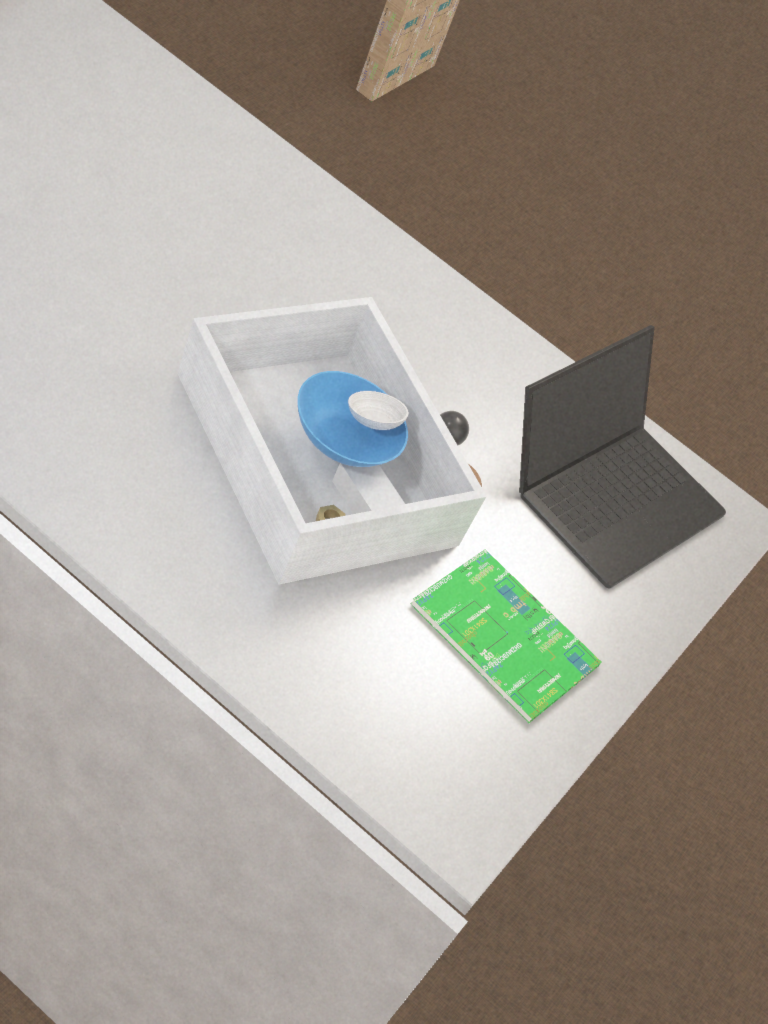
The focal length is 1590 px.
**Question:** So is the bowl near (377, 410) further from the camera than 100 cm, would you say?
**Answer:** yes

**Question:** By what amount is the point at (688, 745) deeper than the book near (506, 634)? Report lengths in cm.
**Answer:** about 103 cm

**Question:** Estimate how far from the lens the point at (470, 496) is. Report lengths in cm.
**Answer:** about 227 cm

